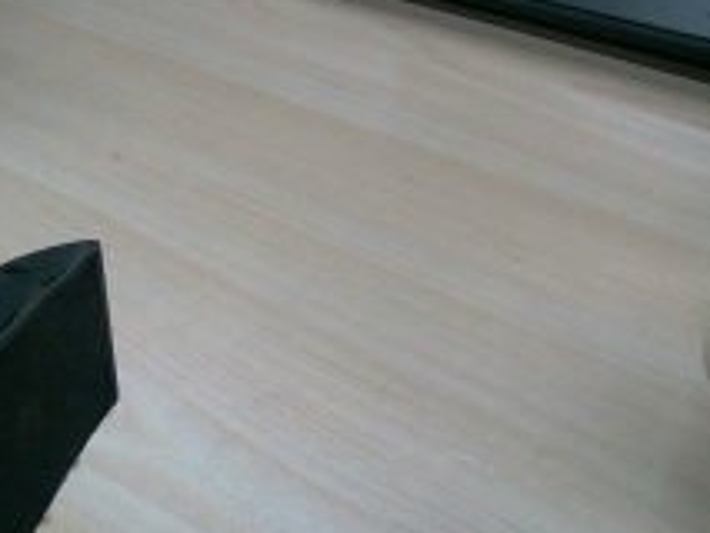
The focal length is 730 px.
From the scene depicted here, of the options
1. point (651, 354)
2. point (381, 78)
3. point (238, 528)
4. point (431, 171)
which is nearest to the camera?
point (238, 528)

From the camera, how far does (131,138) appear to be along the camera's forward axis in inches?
9.74

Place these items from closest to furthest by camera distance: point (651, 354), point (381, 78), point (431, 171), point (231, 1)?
point (651, 354), point (431, 171), point (381, 78), point (231, 1)

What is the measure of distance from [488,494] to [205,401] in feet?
0.22

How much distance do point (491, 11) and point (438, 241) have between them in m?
0.14

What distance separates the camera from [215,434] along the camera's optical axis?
0.543ft

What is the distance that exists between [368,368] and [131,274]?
0.238ft

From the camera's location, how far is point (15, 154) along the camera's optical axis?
242 millimetres

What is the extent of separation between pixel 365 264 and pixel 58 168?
4.32 inches

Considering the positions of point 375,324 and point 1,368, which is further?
point 375,324

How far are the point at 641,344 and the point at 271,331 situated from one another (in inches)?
3.67

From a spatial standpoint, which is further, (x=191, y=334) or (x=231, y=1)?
(x=231, y=1)

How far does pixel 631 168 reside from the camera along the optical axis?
0.754 feet

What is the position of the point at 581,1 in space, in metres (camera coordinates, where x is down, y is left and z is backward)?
(-0.111, -0.095, -0.293)

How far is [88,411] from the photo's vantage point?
80 mm

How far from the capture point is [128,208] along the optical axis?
0.728 ft

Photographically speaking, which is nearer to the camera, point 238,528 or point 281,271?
point 238,528

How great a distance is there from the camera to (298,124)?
251mm

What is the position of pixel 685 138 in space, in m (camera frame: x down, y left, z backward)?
(-0.044, -0.112, -0.241)

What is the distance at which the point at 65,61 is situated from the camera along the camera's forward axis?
0.936ft

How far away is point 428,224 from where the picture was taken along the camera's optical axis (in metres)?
0.21

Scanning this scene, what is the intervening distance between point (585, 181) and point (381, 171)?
64 millimetres

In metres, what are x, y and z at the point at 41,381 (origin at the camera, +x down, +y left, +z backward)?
(0.011, 0.030, -0.070)
